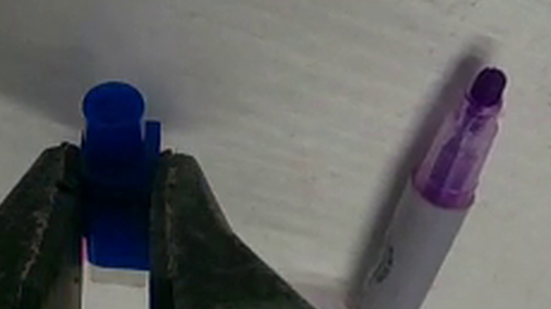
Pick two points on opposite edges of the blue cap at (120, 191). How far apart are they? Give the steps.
True size ≈ 2.8 cm
Edges: (120, 85), (120, 267)
Apparent size = 267 - 85 = 182 px
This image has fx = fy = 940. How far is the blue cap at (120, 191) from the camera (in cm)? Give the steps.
Distance = focal length · true size / apparent size = 940 · 2.8 / 182 = 14.5 cm
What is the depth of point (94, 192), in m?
0.141
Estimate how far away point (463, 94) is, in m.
0.147
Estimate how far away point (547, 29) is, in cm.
14.0
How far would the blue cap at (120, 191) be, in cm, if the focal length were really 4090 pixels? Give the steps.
Distance = focal length · true size / apparent size = 4090 · 2.8 / 182 = 62.9 cm
